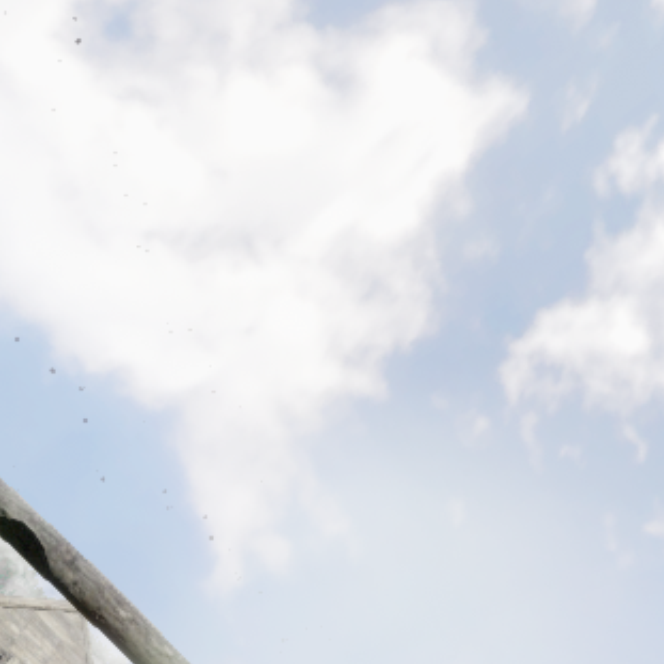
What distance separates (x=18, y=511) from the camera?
7.21 metres

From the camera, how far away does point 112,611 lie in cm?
721

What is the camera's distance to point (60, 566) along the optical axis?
7163 millimetres

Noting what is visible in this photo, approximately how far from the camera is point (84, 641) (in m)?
23.9

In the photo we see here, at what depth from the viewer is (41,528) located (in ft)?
23.8
